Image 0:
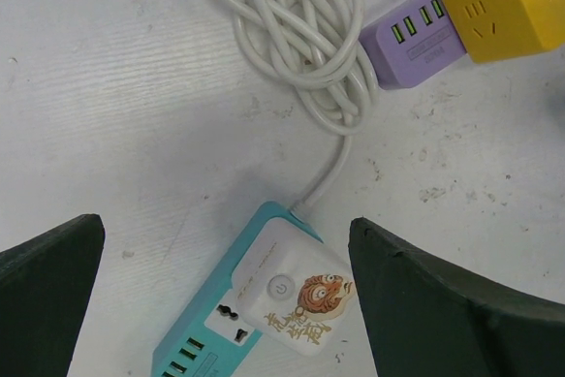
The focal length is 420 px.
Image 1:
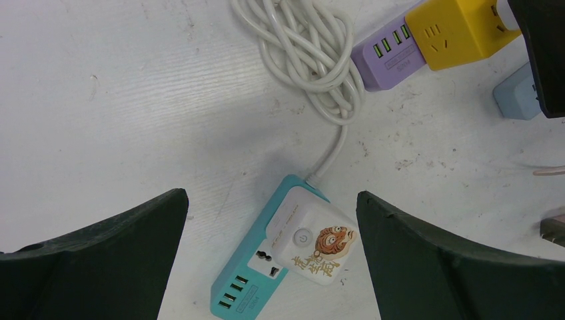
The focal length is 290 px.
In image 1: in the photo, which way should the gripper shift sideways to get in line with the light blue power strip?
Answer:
right
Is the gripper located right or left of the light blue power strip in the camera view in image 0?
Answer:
right
